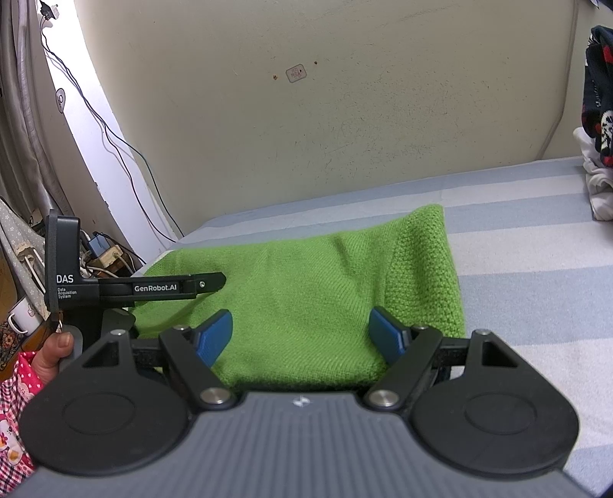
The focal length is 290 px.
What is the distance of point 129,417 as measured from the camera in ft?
0.158

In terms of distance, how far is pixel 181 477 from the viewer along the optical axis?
37 millimetres

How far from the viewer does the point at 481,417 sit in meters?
0.048

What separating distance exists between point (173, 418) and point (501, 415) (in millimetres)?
73

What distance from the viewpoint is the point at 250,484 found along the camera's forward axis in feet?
0.128

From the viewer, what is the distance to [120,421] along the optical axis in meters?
0.046

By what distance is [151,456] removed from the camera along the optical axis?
0.132 feet

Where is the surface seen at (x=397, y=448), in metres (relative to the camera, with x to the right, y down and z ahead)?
(0.017, 0.036, 0.047)

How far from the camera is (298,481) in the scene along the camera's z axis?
0.040 metres

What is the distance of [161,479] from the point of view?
0.036 m

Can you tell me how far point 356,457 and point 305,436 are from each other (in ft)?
0.037

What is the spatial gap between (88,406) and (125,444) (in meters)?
0.017

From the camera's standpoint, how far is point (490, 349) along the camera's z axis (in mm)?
76

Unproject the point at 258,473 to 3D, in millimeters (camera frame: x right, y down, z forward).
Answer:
(-10, 37, 42)

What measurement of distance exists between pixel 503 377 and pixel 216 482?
0.069 metres

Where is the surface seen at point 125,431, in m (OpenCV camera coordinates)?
(-0.040, 0.035, 0.044)
